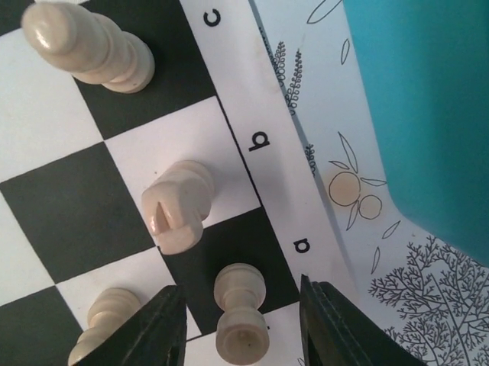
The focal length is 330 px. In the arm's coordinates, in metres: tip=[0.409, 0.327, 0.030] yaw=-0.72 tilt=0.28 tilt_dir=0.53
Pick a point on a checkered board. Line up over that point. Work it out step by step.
Checkered board: at (45, 149)
Spot straight below the gripper: (250, 302)
Offset right in the picture ≈ -0.061 m
Offset up in the picture ≈ 0.044 m
Picture right, in the arm's axes = (cos(yaw), sin(yaw)) = (cos(-0.72), sin(-0.72)) = (0.752, -0.659)
Picture up, in the arm's axes = (-sin(yaw), cos(yaw)) = (0.659, 0.752)
Move = offset right × picture right + offset up × picture up = -0.061 × (0.752, -0.659) + 0.044 × (0.659, 0.752) = (-0.017, 0.073) m
Goal = tip + move = (0.409, 0.327) + (-0.017, 0.073) = (0.392, 0.400) m
Distance to move = √((-0.017)² + 0.073²) = 0.075 m
Already lined up (within 0.02 m)? 0.075 ≥ 0.02, so no
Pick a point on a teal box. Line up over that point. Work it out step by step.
Teal box: at (461, 59)
Spot straight below the gripper: (250, 302)
Offset right in the picture ≈ 0.035 m
Offset up in the picture ≈ 0.061 m
Picture right, in the arm's axes = (cos(yaw), sin(yaw)) = (cos(-0.72), sin(-0.72)) = (0.752, -0.659)
Picture up, in the arm's axes = (-sin(yaw), cos(yaw)) = (0.659, 0.752)
Move = offset right × picture right + offset up × picture up = 0.035 × (0.752, -0.659) + 0.061 × (0.659, 0.752) = (0.067, 0.023) m
Goal = tip + move = (0.409, 0.327) + (0.067, 0.023) = (0.476, 0.350) m
Distance to move = √(0.067² + 0.023²) = 0.071 m
Already lined up (within 0.02 m)? 0.071 ≥ 0.02, so no
